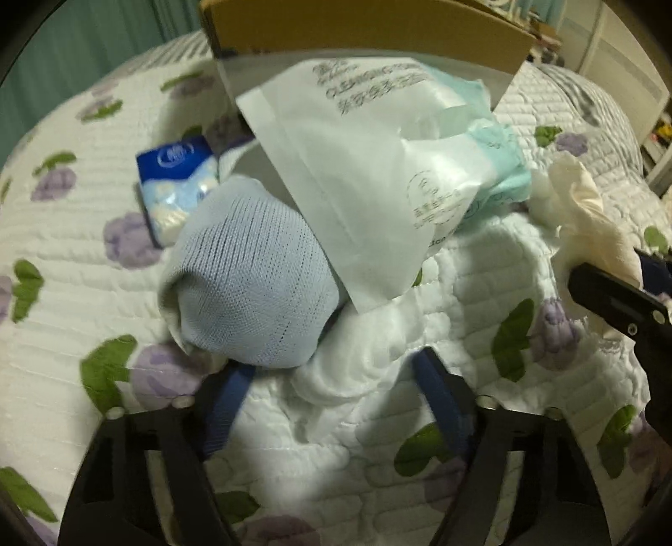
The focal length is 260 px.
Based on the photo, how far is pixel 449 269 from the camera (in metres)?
0.122

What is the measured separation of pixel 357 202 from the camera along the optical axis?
81mm

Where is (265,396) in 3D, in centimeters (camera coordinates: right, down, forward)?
(-3.1, 5.2, 10.6)

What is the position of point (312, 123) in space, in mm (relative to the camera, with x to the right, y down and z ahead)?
(-7, -54, 77)

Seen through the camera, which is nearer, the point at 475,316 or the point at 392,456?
the point at 392,456

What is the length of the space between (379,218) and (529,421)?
8.5cm

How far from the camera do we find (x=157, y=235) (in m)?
0.111

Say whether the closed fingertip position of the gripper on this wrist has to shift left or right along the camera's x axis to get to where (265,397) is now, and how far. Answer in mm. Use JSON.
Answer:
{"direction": "left", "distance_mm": 30}

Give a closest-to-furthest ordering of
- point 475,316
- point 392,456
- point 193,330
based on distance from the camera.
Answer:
1. point 193,330
2. point 392,456
3. point 475,316

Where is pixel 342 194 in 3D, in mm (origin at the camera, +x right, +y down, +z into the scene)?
(3, -29, 81)

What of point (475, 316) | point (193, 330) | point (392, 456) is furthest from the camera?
point (475, 316)

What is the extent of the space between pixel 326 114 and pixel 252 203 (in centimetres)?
4.1

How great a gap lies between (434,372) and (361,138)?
8.7 cm

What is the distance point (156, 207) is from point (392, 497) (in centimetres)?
18.4

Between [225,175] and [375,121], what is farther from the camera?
[225,175]

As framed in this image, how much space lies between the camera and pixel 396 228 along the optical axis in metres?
0.080

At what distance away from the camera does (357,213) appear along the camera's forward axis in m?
0.082

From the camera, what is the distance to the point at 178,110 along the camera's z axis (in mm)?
156

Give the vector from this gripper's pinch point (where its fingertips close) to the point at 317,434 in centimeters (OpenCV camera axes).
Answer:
(-0.7, 2.9, -3.4)

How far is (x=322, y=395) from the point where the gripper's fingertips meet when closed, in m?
0.044

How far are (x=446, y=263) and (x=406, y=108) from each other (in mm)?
79

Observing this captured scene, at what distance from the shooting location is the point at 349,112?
0.074 m

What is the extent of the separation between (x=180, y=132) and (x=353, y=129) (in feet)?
0.527

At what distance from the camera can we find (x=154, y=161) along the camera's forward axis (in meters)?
0.113

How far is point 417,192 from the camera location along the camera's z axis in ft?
0.250

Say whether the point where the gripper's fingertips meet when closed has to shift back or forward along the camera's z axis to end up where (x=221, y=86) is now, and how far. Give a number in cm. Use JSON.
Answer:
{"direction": "forward", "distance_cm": 4.1}

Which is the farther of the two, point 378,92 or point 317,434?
point 317,434
